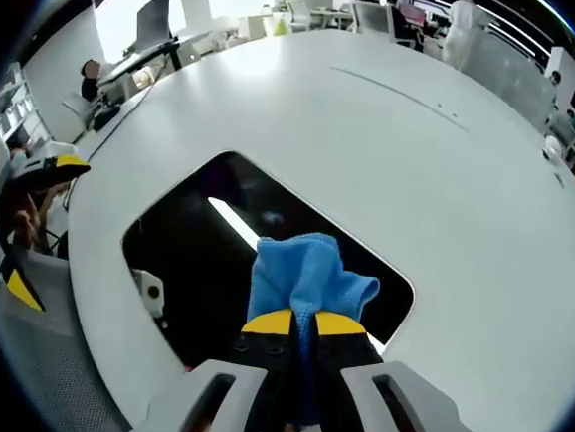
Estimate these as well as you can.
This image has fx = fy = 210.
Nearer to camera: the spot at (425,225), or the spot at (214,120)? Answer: The spot at (425,225)
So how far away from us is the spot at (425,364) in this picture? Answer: ~0.099 m
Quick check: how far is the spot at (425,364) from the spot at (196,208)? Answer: ~0.230 m
